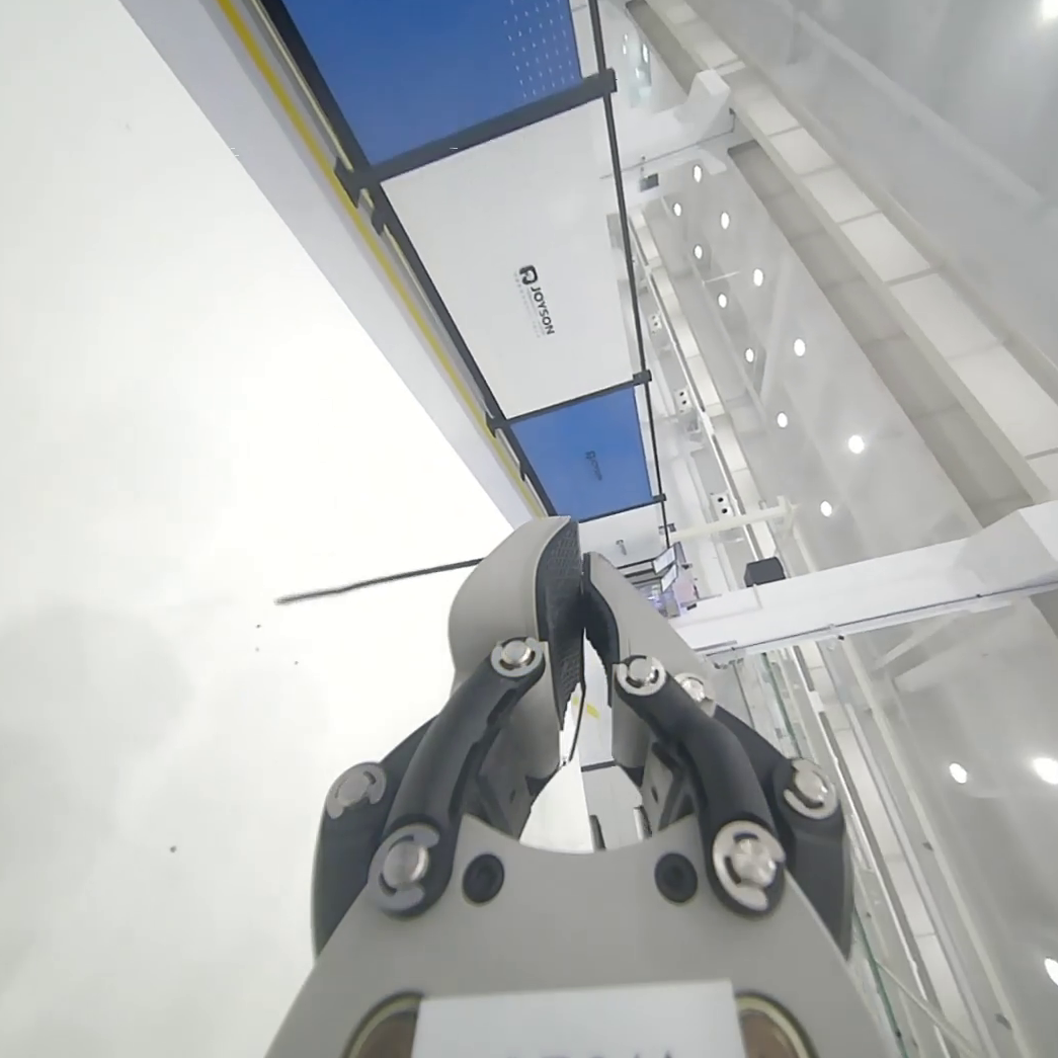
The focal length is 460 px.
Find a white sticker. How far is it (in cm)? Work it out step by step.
Pixel: (648, 1019)
Edge pixels: (418, 1019), (737, 1019)
Size in pixels = 737 - 418 = 319 px
Physical size: about 3.3 cm
Depth = focal length * physical size / size in pixels = 460 * 3.3 / 319 = 4.8 cm
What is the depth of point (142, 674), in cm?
16.9
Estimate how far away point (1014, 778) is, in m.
3.02
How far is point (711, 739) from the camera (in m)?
0.08
